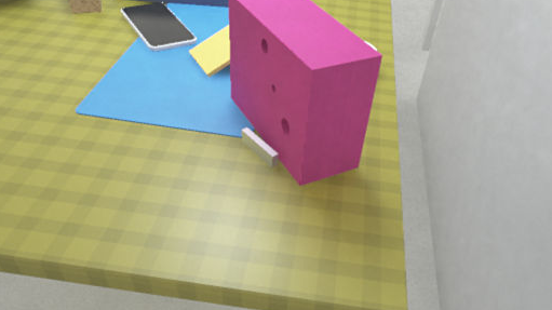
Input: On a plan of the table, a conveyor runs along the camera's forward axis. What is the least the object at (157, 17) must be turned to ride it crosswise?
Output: 60°
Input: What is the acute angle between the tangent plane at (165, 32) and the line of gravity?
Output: 90°
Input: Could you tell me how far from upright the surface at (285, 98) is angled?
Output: 0°
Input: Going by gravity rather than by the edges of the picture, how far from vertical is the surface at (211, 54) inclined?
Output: 65°
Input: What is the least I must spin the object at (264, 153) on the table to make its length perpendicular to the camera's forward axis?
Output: 53°
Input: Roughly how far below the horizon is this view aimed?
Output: 39°
